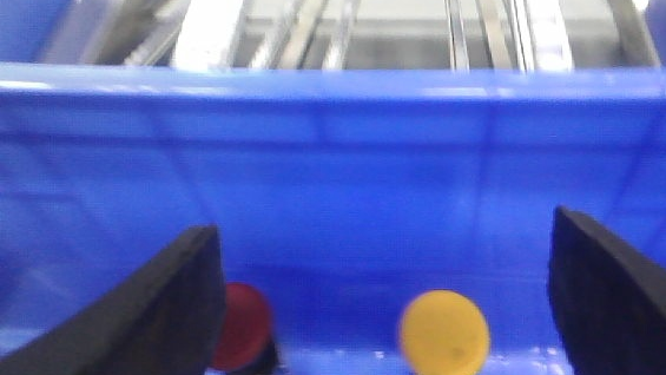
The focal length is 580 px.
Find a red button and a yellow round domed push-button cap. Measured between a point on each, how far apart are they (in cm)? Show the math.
Red button: at (248, 323), depth ≈ 25.1 cm
Yellow round domed push-button cap: at (443, 334), depth ≈ 24.3 cm
Difference across the image ≈ 8.4 cm
Depth difference = 25.1 - 24.3 = 0.8 cm
Straight-line distance = sqrt(difference across the image^2 + depth difference^2) = sqrt(8.4^2 + 0.8^2) = 8.4 cm
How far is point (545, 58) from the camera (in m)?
0.446
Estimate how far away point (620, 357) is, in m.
0.089
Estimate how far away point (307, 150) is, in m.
0.247
